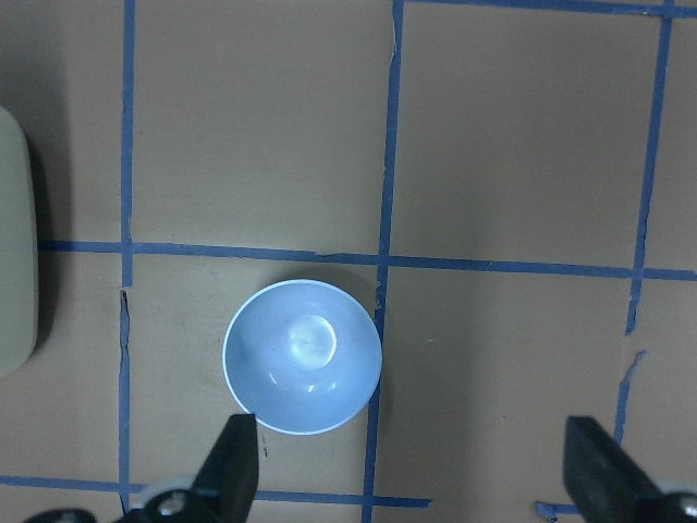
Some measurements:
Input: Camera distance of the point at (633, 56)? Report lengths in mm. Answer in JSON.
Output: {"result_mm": 463}
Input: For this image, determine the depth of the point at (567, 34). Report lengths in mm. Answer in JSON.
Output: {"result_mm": 462}
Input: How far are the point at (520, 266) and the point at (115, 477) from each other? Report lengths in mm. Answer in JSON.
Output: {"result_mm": 458}
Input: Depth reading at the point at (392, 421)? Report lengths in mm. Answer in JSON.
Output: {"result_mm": 504}
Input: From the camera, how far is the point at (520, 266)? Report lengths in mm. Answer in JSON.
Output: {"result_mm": 485}
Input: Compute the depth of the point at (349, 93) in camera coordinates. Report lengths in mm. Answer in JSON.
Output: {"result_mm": 470}
